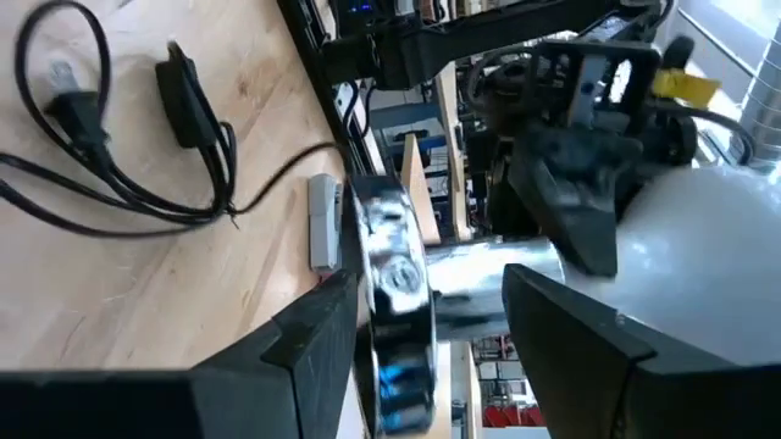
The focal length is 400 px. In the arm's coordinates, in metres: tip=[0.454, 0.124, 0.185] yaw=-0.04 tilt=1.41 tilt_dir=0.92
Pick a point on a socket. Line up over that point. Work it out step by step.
Socket: pixel (397, 287)
Spot straight below the gripper: left of the image
Offset right in the image ≈ 0.013 m
Offset up in the image ≈ 0.007 m
Image right, in the arm's axes = (cos(yaw), sin(yaw)) = (cos(-0.04), sin(-0.04)) = (0.999, -0.040)
Image up, in the arm's axes = (-sin(yaw), cos(yaw)) = (0.040, 0.999)
Move = offset right × image right + offset up × image up = 0.013 × (0.999, -0.040) + 0.007 × (0.040, 0.999) = (0.013, 0.006) m
Target = tip + move = (0.454, 0.124) + (0.013, 0.006) = (0.467, 0.130) m
Distance to move = √(0.013² + 0.006²) = 0.014 m
Lined up before the move (within 0.02 m)? 0.014 < 0.02, so yes
